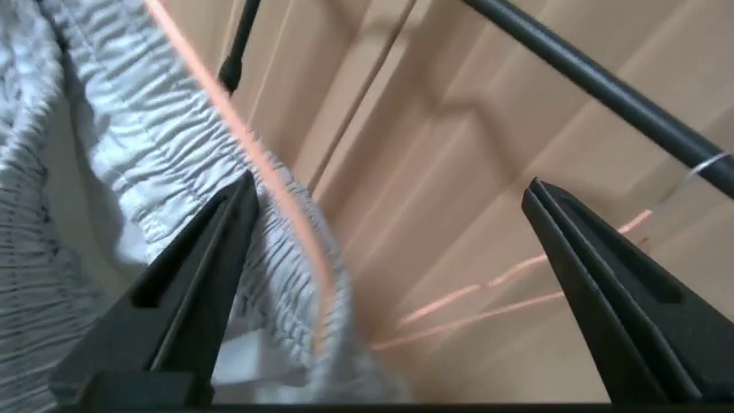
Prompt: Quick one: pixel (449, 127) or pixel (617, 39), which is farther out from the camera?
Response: Pixel (449, 127).

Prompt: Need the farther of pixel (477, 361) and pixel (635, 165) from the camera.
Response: Pixel (477, 361).

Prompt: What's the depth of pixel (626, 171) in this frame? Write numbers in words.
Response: Forty-seven centimetres.

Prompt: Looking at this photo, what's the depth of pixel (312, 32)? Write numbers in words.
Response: Sixty-one centimetres.

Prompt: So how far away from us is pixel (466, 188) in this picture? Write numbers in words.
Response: Sixty centimetres.

